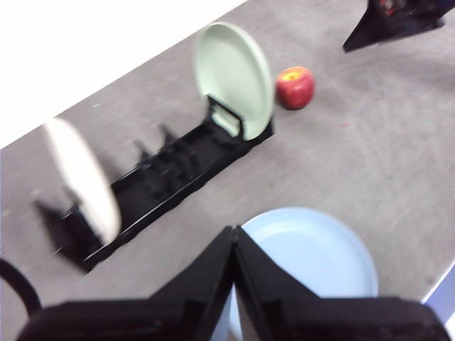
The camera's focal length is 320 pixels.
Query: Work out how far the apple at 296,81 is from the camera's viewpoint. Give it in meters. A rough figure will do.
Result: Somewhere near 0.59 m.
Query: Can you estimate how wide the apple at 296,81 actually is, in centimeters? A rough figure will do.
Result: 7 cm or so.
